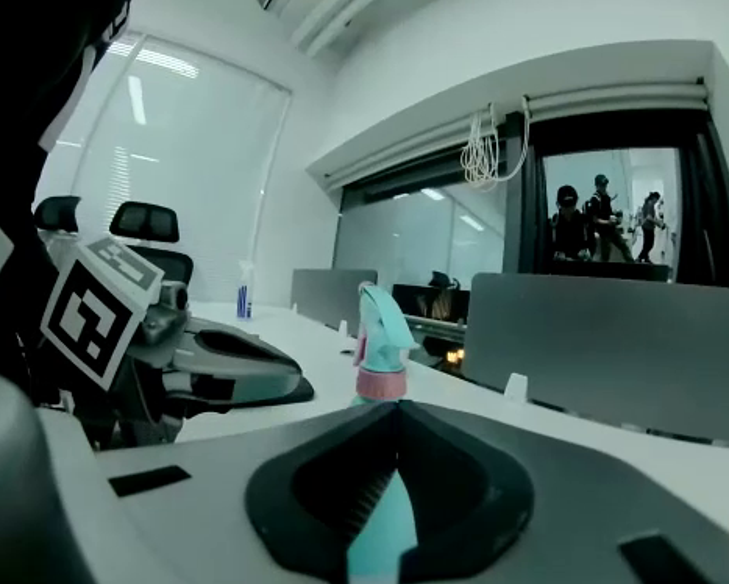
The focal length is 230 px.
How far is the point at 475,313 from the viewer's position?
470 mm

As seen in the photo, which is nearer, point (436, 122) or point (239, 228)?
point (436, 122)

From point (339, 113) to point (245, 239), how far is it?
1.041 m

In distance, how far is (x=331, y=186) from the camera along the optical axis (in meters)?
1.669

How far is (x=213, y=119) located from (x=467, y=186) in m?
1.653

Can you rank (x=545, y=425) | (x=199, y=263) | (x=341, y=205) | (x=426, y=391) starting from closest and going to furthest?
1. (x=545, y=425)
2. (x=426, y=391)
3. (x=199, y=263)
4. (x=341, y=205)

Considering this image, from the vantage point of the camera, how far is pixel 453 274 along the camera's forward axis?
1.404 m

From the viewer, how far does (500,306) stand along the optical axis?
0.423 meters

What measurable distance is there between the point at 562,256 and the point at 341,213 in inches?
60.61

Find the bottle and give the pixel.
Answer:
[381, 342]

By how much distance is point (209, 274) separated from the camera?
4.437 ft

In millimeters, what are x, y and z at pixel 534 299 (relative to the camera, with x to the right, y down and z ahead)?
(310, 14, 368)

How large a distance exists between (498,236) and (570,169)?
1.592 feet

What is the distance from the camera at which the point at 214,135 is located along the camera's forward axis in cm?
123.4

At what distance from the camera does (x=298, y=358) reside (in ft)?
1.932

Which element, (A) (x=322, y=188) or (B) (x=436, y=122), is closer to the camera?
(B) (x=436, y=122)

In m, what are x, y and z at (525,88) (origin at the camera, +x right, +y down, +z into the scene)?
(0.561, -0.754, 0.576)

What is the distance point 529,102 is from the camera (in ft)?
1.998
